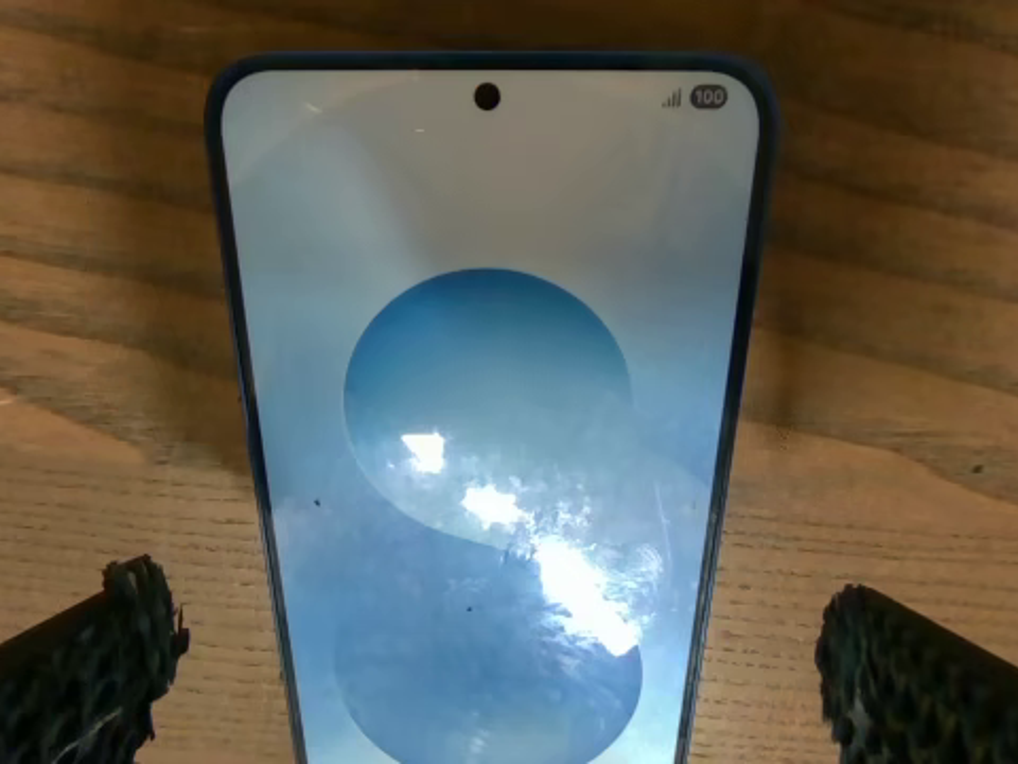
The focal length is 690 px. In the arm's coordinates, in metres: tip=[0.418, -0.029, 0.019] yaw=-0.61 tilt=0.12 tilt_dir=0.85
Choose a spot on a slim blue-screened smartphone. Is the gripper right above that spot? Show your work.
Slim blue-screened smartphone: at (488, 427)
Where the gripper would land: (490, 547)
Offset right in the picture ≈ 0.000 m
Offset up in the picture ≈ 0.022 m
Picture right, in the arm's axes = (cos(yaw), sin(yaw)) = (cos(-0.61), sin(-0.61)) = (0.820, -0.573)
Picture up, in the arm's axes = (-sin(yaw), cos(yaw)) = (0.573, 0.820)
Move = offset right × picture right + offset up × picture up = 0.000 × (0.820, -0.573) + 0.022 × (0.573, 0.820) = (0.013, 0.018) m
Goal = tip + move = (0.418, -0.029) + (0.013, 0.018) = (0.431, -0.011) m
Distance to move = √(0.013² + 0.018²) = 0.022 m
Lined up (within 0.02 m)? 0.022 ≥ 0.02, so no
